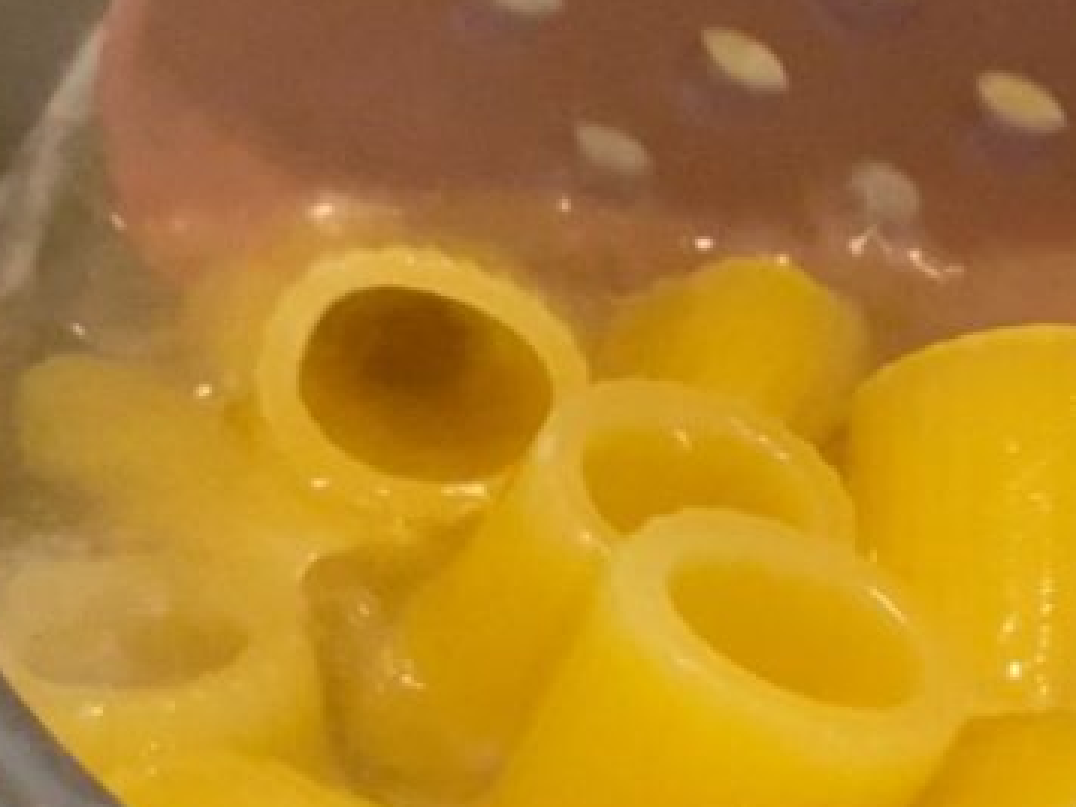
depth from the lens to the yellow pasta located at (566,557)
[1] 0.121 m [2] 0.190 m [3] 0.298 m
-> 3
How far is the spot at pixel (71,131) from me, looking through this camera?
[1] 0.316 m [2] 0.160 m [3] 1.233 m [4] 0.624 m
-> 1
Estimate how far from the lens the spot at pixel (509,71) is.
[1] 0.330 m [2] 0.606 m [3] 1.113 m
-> 1
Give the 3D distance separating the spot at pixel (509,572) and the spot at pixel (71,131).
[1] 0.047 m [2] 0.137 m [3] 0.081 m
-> 1
